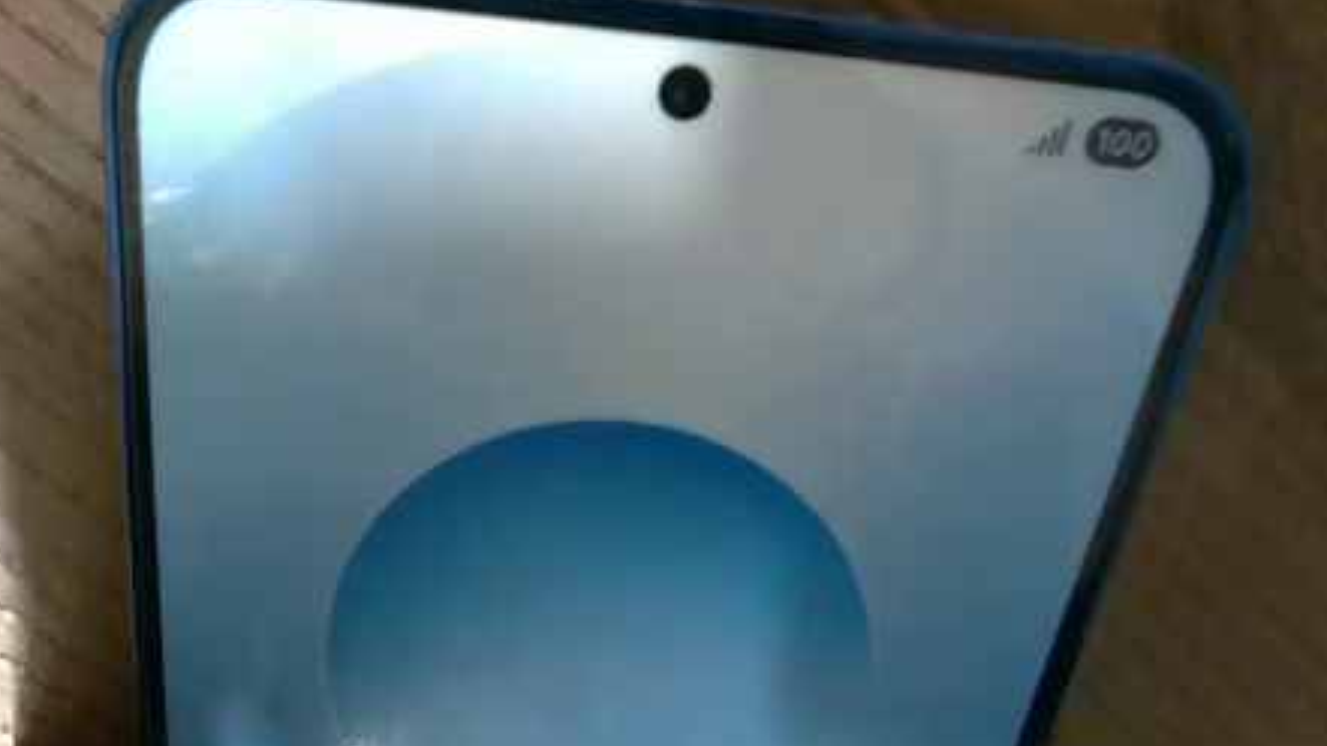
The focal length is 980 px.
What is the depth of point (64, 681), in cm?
9.1
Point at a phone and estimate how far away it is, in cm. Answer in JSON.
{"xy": [660, 305], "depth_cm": 7.2}
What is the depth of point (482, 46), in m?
0.066
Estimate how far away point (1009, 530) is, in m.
0.079
